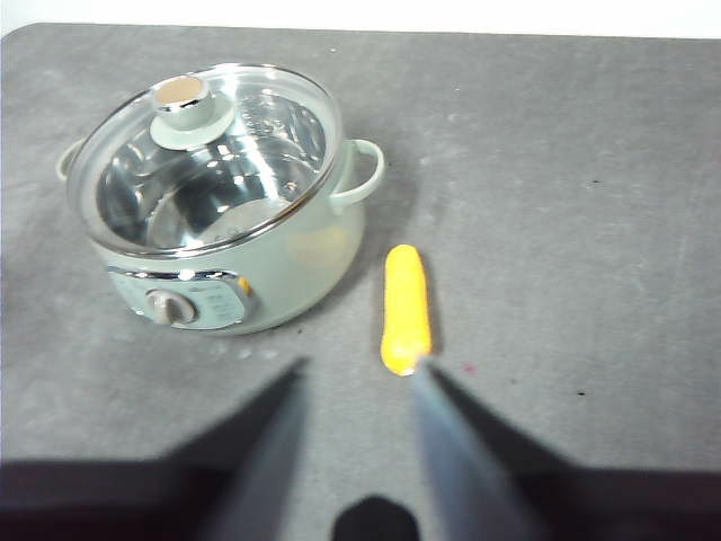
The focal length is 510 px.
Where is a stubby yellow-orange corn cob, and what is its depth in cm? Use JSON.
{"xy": [407, 307], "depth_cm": 43.6}
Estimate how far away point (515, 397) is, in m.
0.413
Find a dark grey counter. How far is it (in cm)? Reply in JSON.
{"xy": [587, 170], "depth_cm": 55.0}
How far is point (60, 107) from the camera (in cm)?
74.6
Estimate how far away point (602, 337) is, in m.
0.434
